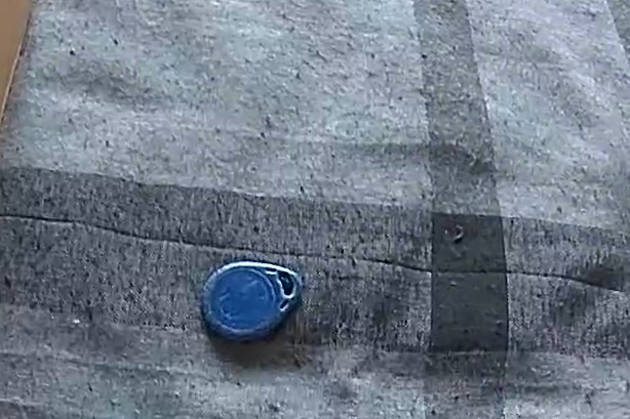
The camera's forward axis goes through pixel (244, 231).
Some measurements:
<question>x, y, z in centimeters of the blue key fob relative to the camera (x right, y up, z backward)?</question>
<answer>(0.4, -1.5, -20.8)</answer>
